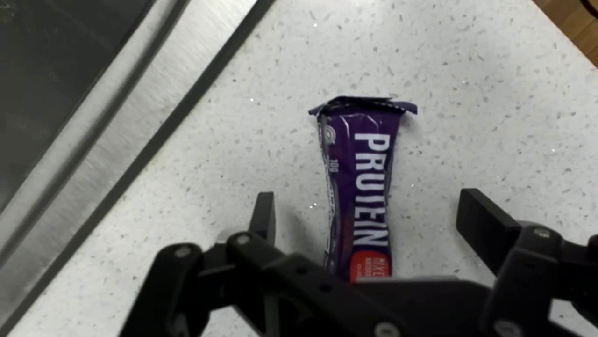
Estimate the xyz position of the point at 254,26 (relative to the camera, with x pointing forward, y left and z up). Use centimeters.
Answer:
(18.0, 2.5, 7.5)

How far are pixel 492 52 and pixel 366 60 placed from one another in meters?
0.062

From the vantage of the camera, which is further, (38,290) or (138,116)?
(38,290)

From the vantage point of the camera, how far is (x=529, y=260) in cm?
9.6

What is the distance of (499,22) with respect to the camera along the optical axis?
6.65 inches

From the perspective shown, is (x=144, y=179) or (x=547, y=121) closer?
(x=547, y=121)

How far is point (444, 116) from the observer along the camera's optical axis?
0.181 metres

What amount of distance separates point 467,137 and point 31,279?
285 millimetres

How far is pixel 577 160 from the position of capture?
0.180 m

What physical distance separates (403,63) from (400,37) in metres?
0.013

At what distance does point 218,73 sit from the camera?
0.614 feet

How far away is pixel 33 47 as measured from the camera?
21.6cm

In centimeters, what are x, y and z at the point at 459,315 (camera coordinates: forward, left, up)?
(8.5, -3.9, -3.6)

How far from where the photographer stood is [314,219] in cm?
19.9

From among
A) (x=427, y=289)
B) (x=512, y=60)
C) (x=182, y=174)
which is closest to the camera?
(x=427, y=289)

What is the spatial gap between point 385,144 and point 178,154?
0.116 meters

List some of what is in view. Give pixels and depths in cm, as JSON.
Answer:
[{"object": "bar", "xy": [359, 173], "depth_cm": 17.5}]

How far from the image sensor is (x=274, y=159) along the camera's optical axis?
19.4cm
